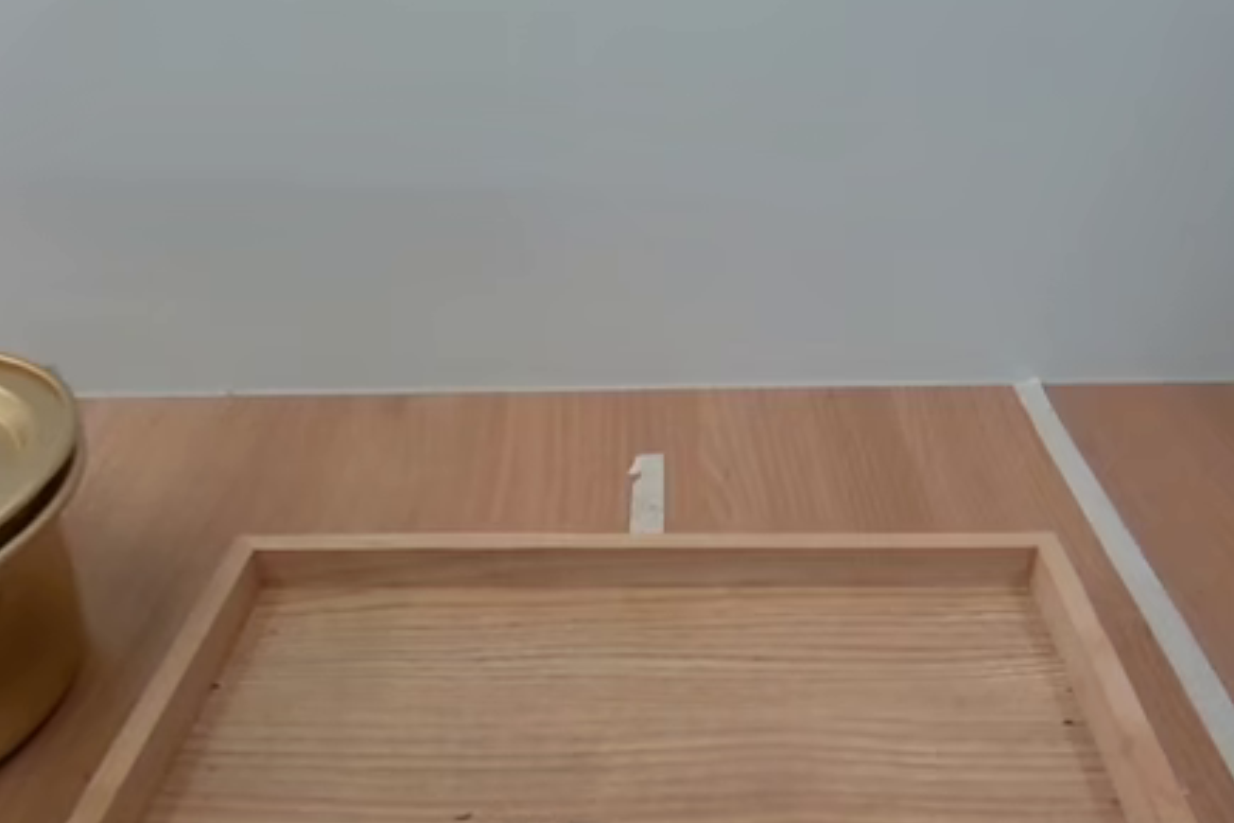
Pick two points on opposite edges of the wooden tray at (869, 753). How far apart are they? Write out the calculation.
True span ≈ 26.1 cm
Opposite edges: (86, 790), (1178, 790)
Span in the image = 1178 − 86 = 1092 px
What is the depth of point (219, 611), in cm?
32.2
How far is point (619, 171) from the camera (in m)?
0.43
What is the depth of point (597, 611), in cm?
34.2
